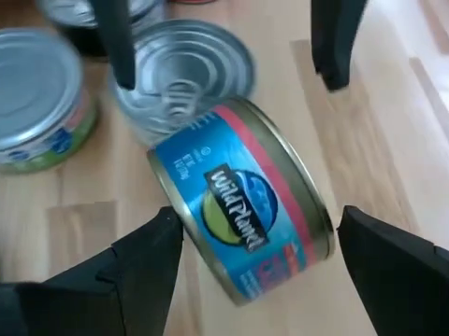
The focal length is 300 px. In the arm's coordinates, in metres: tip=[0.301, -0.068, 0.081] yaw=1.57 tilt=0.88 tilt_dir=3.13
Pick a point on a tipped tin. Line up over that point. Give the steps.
Tipped tin: pixel (243, 202)
Where the gripper would land: (259, 223)
Gap right in the picture ≈ -0.007 m
Gap up in the picture ≈ 0.003 m
Picture right, in the arm's axes = (cos(yaw), sin(yaw)) = (cos(1.57), sin(1.57)) = (0.001, 1.000)
Picture up, in the arm's axes = (-sin(yaw), cos(yaw)) = (-1.000, 0.001)
Move = gap right × picture right + gap up × picture up = -0.007 × (0.001, 1.000) + 0.003 × (-1.000, 0.001) = (-0.003, -0.007) m
Goal = tip + move = (0.301, -0.068) + (-0.003, -0.007) = (0.298, -0.075) m
Length of the move = √((-0.003)² + (-0.007)²) = 0.008 m
Lined up already (within 0.02 m)? 0.008 < 0.02, so yes
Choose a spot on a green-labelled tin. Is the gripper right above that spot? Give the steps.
Green-labelled tin: pixel (10, 98)
Where the gripper would land: (259, 223)
Gap right in the picture ≈ -0.135 m
Gap up in the picture ≈ 0.082 m
Picture right, in the arm's axes = (cos(yaw), sin(yaw)) = (cos(1.57), sin(1.57)) = (0.001, 1.000)
Picture up, in the arm's axes = (-sin(yaw), cos(yaw)) = (-1.000, 0.001)
Move = gap right × picture right + gap up × picture up = -0.135 × (0.001, 1.000) + 0.082 × (-1.000, 0.001) = (-0.082, -0.135) m
Goal = tip + move = (0.301, -0.068) + (-0.082, -0.135) = (0.219, -0.203) m
Length of the move = √((-0.082)² + (-0.135)²) = 0.158 m
Lined up (within 0.02 m)? 0.158 ≥ 0.02, so no
